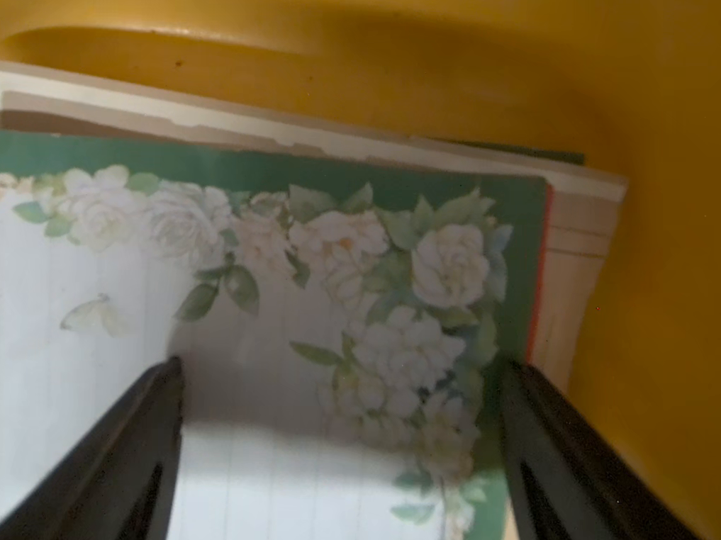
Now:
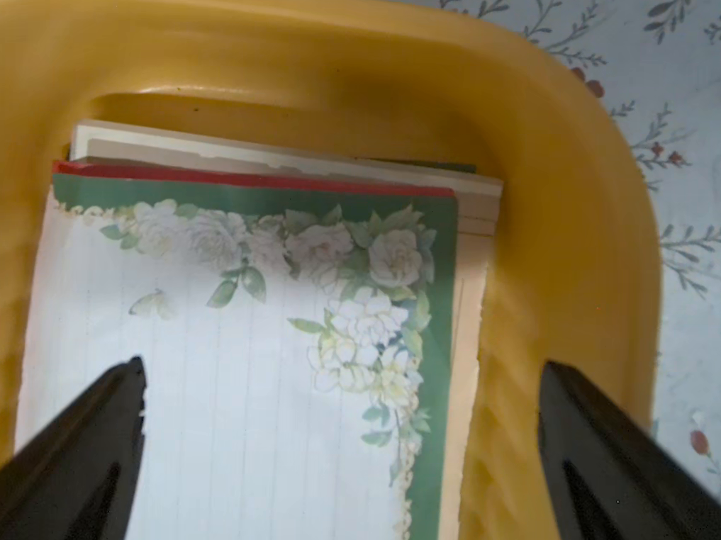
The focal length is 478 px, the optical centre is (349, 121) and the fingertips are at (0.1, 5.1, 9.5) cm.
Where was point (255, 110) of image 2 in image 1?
[264, 65]
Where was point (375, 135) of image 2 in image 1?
[438, 108]
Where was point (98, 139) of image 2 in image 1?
[18, 91]
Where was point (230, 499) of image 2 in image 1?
out of view
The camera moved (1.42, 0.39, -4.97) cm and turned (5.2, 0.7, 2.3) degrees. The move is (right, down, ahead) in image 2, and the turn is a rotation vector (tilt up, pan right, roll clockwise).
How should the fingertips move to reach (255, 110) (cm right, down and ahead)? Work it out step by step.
Match in image 1: (264, 65)
Lens distortion: small
Corrected for the turn = (264, 65) rotated by (-5.2, -0.7, -2.3) degrees = (257, 112)
Disparity in x = 257 - 255 = 2 px, too small to triangulate
Estimated depth: about 15.1 cm
Right of the camera = (x - centre x) * depth / focal length = (255 - 349) * 15.1 / 478 = -3.0 cm
Down from the camera = (y - centre y) * depth / focal length = (110 - 121) * 15.1 / 478 = -0.3 cm
From the fingertips = (right, down, depth) - fingertips = (-3.0, -0.3, 15.1) - (0.1, 5.1, 9.5) = (-3.1, -5.4, 5.6) cm
Would closing now pinch that exact spot? no
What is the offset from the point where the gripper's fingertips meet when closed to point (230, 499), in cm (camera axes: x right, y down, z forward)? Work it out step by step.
Match in image 1: out of view, so can't triangulate
Estimated depth: about 14.0 cm
Right of the camera: about -3.5 cm
Down from the camera: about 10.4 cm
From the fingertips = (right, down, depth) - fingertips = (-3.5, 10.4, 14.0) - (0.1, 5.1, 9.5) = (-3.6, 5.3, 4.5) cm
Would closing now pinch that exact spot? no
